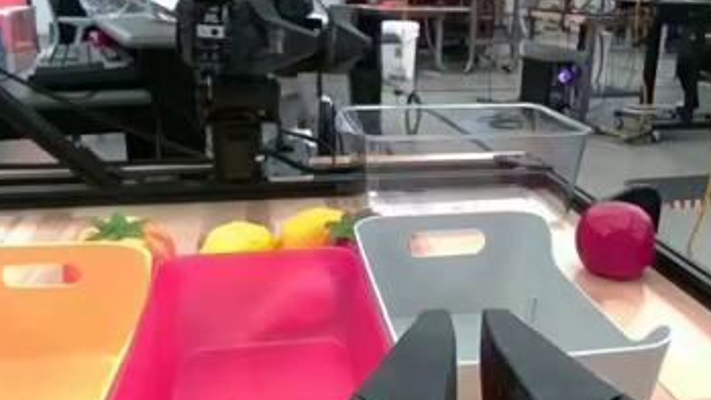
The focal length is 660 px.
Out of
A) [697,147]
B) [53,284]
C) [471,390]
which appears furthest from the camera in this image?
[697,147]

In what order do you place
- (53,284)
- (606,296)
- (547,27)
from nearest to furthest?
1. (53,284)
2. (606,296)
3. (547,27)

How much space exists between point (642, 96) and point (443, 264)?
476.2cm

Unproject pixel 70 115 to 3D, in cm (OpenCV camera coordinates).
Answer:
(-38.9, -11.5, 94.4)

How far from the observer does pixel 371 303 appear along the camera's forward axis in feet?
1.183

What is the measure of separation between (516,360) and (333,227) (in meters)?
0.478

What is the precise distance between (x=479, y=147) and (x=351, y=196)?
17.0cm

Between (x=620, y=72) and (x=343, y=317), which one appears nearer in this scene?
(x=343, y=317)

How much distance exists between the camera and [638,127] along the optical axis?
440.3cm

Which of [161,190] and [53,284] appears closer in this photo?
[53,284]

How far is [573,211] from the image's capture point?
0.697 metres

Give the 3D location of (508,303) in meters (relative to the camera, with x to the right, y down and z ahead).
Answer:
(0.113, 0.076, 0.477)

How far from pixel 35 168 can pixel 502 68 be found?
4451 millimetres

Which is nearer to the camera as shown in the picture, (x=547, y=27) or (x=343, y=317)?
(x=343, y=317)

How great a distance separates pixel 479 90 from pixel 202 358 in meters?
4.094

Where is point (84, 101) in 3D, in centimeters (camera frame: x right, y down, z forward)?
(-37.1, -13.5, 94.7)

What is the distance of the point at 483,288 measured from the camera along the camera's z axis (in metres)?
0.474

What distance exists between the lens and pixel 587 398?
7.1cm

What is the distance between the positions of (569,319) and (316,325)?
0.546ft

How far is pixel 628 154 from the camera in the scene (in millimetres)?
4094

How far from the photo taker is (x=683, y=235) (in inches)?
112.39

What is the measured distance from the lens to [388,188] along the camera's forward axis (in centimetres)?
75.8

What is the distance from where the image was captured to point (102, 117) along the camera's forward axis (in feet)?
2.999
